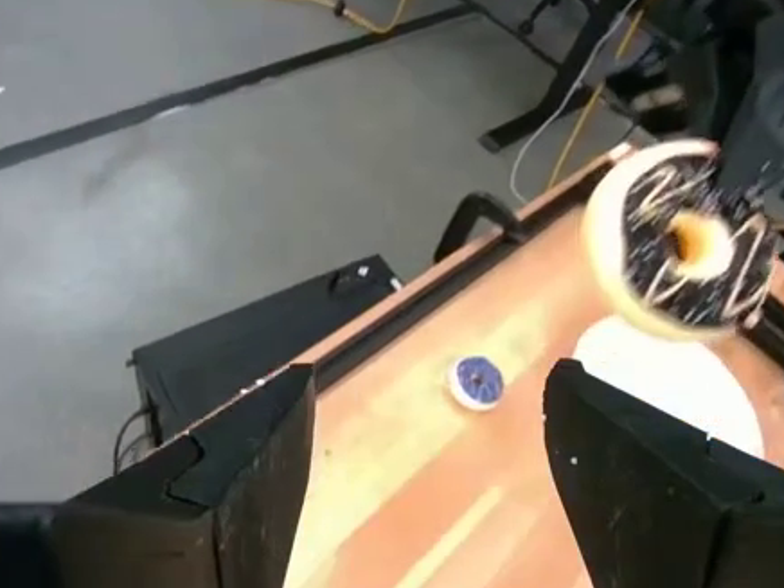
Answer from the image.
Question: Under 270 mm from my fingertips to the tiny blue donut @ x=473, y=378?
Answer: No.

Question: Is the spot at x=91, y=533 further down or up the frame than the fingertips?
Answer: Down.

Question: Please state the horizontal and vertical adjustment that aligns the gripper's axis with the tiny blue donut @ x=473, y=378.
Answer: Right by 71 mm, down by 196 mm.

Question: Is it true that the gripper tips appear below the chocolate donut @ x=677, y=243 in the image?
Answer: Yes.

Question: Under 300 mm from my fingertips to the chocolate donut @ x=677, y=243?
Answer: Yes.

